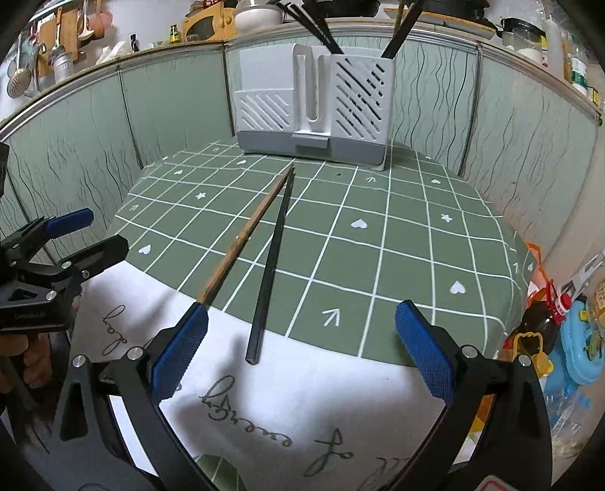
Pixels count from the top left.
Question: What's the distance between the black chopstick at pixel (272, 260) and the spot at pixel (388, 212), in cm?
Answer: about 13.1 cm

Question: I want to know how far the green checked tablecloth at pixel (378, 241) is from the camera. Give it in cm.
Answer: about 20.0 cm

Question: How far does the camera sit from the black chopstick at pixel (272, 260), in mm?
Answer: about 186 mm

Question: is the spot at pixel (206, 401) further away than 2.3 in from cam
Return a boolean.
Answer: true

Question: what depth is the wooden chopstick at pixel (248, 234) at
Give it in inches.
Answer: about 8.2 in

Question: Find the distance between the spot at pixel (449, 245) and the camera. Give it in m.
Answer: about 0.193 m

